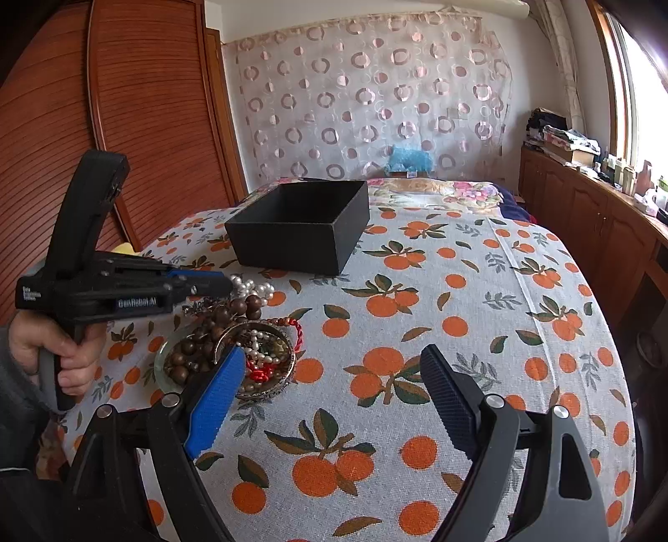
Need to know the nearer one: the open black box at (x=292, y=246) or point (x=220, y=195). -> the open black box at (x=292, y=246)
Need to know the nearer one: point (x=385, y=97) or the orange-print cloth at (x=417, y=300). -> the orange-print cloth at (x=417, y=300)
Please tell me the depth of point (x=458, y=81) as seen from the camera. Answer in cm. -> approximately 132 cm
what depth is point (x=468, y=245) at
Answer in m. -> approximately 0.27 m
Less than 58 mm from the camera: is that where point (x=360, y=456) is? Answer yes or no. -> no
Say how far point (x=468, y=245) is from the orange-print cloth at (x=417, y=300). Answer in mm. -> approximately 116 mm
